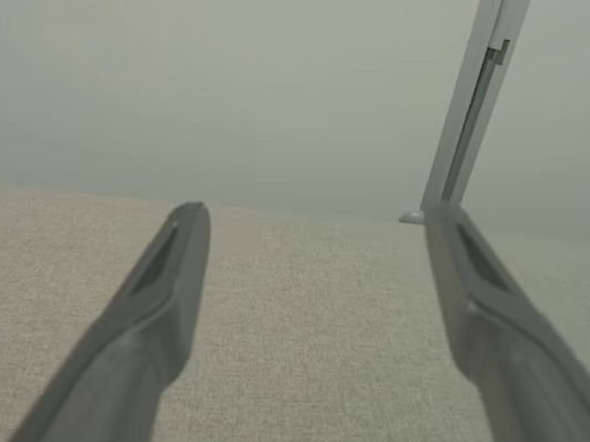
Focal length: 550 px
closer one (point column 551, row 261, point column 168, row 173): point column 551, row 261
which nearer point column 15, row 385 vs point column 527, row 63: point column 15, row 385
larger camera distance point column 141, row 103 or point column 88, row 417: point column 141, row 103
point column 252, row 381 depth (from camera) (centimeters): 29.2
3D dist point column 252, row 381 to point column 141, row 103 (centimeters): 49.2
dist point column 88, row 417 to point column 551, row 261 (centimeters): 46.2
